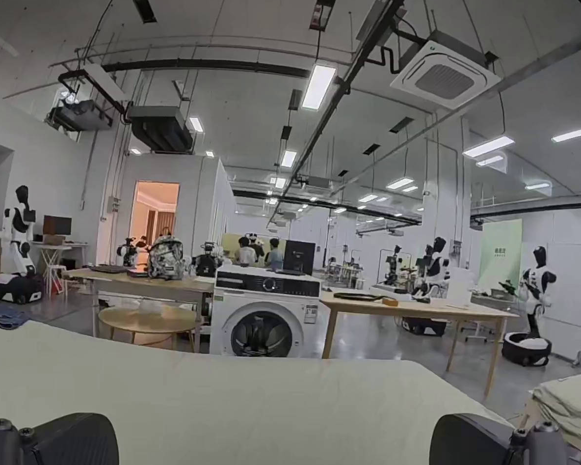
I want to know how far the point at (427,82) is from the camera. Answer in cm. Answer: 292.6cm
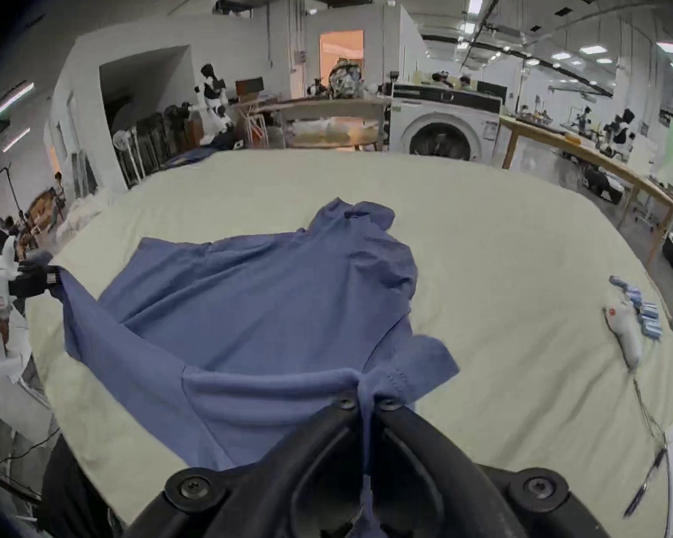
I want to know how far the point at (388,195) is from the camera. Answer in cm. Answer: 55.4cm
